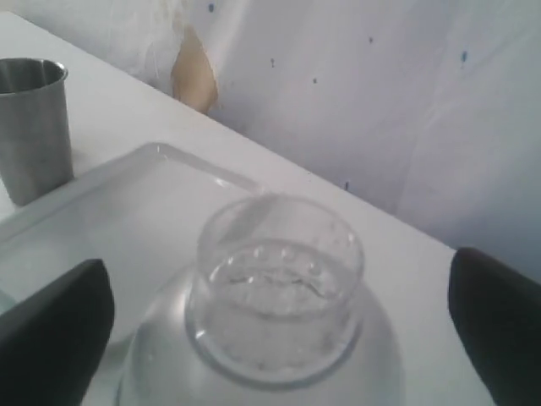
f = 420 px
**Question:** What's the range from the camera to point <155, 296>? Roughly is fine. Write numbers in words.
**Answer:** three hundred forty-three millimetres

**Question:** I want to know how far point <385, 302> is from the camera. Roughly is fine. Write numbers in words.
**Answer:** three hundred seventy-four millimetres

**Question:** Identify the one closer to the camera: point <180, 338> or point <508, 350>.
**Answer:** point <508, 350>

